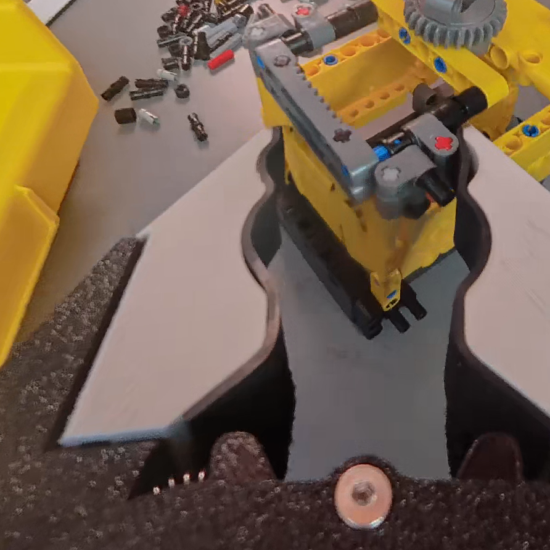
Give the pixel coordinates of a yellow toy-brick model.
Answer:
[400, 102]

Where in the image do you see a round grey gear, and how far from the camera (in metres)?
(455, 12), 0.119 metres

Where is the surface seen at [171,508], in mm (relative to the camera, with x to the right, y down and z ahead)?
(-9, 23, 60)

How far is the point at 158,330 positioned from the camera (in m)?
0.083

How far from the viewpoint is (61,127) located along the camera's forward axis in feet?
0.689

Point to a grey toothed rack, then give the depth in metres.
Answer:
(311, 108), 0.124 metres

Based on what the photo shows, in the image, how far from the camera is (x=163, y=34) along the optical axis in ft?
0.936

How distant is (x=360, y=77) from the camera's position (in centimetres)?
15.4

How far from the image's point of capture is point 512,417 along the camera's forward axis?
68 millimetres

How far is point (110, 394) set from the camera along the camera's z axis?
0.076 metres

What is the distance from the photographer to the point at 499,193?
9.7 centimetres

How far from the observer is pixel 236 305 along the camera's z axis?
8.4cm

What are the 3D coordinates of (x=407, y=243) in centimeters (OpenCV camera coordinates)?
(4.0, -1.0, 14.2)
